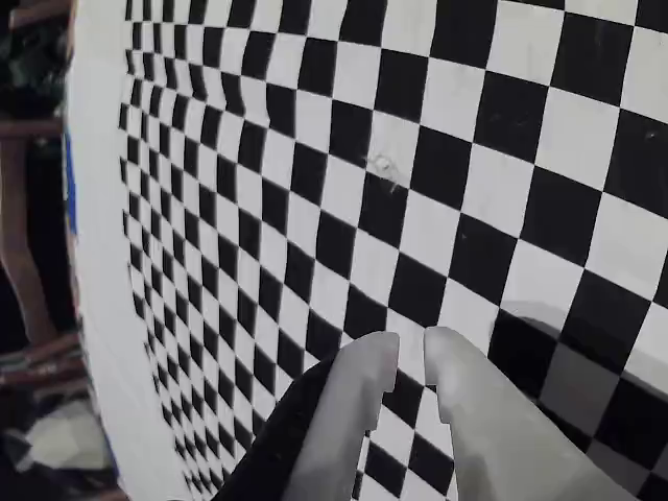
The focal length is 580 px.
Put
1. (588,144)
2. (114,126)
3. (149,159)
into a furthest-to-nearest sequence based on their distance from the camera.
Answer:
(114,126), (149,159), (588,144)

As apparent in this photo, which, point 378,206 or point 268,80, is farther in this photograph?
point 268,80

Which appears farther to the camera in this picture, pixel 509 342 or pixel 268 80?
pixel 268 80

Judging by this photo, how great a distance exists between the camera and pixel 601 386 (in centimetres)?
13.3

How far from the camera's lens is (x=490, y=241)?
153 millimetres

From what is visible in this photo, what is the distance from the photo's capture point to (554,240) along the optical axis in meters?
0.14

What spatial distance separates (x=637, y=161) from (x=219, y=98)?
19.7cm

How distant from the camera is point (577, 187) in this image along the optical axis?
13.0 cm

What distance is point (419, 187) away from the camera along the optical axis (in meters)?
0.17

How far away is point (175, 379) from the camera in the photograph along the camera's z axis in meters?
0.38

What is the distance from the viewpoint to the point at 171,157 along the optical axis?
0.31m

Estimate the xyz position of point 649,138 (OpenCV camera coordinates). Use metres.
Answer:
(0.062, -0.024, 0.113)

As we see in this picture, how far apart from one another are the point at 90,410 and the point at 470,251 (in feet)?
4.84

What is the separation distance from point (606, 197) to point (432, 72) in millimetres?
63

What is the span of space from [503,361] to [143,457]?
513mm

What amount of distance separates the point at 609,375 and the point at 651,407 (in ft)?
0.05

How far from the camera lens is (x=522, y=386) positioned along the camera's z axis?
0.15m

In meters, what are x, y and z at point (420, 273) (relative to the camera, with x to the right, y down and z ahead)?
(0.014, 0.008, 0.175)

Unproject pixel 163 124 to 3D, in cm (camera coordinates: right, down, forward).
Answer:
(-12.5, -7.2, 31.1)

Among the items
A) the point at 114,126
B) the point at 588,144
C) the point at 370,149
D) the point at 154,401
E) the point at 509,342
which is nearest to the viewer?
the point at 588,144

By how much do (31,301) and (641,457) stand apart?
862 mm

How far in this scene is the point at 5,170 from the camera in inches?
27.97

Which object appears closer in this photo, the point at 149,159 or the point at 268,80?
the point at 268,80
